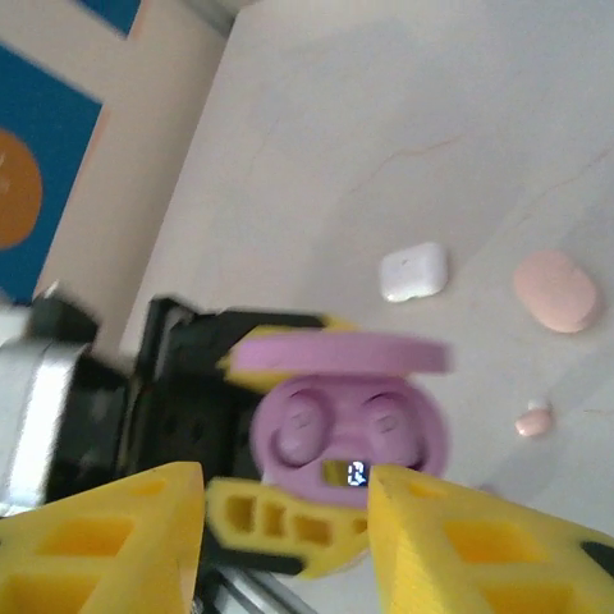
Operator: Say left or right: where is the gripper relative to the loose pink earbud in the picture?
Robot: left
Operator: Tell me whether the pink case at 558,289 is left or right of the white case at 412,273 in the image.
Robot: right
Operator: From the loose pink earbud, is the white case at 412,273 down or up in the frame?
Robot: up
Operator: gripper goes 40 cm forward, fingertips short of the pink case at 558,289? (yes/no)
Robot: No.
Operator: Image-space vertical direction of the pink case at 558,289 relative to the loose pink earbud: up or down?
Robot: up
